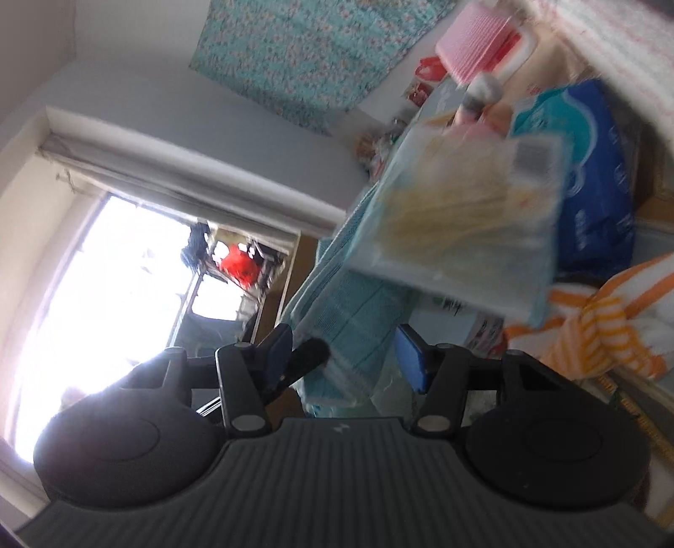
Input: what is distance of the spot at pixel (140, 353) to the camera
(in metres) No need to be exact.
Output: 2.19
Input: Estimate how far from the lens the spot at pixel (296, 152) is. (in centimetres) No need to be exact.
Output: 183
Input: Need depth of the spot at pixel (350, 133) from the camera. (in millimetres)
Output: 1942
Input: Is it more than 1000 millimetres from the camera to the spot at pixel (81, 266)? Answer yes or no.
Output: yes
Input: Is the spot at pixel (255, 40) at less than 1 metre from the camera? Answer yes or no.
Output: no
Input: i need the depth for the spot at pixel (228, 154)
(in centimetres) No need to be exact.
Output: 161
